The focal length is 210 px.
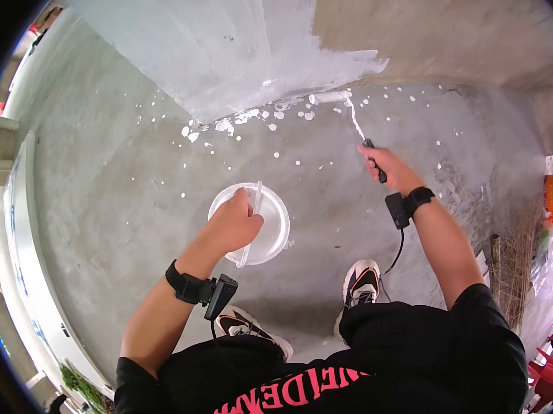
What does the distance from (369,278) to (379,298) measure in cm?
12.5

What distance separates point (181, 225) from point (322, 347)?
0.61 meters

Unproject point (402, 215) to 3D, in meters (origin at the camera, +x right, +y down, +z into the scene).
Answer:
(0.238, 0.015, 0.354)

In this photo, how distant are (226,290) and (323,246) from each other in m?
0.37

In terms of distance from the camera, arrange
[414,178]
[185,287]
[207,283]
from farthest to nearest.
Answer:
1. [414,178]
2. [207,283]
3. [185,287]

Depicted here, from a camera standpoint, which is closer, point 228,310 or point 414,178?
point 414,178

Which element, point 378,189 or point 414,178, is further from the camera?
point 378,189

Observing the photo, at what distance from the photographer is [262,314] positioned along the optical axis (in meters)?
0.60

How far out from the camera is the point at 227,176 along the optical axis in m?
0.58

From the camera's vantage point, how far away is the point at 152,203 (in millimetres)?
602

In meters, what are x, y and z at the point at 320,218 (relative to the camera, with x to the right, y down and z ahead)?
(0.122, 0.031, 0.578)

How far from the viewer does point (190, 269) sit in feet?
0.80

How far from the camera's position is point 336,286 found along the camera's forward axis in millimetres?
583

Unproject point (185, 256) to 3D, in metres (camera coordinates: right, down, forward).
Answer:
(-0.118, 0.063, 0.249)

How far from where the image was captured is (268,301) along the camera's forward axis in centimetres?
59.1

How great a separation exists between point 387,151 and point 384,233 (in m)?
0.27

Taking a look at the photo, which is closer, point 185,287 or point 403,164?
point 185,287

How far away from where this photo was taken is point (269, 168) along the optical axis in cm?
58.0

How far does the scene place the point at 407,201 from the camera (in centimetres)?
35.8

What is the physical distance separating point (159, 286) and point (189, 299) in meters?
0.05

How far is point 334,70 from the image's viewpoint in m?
0.45

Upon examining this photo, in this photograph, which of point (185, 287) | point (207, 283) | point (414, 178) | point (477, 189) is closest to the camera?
point (185, 287)

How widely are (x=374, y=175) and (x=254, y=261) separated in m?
0.33
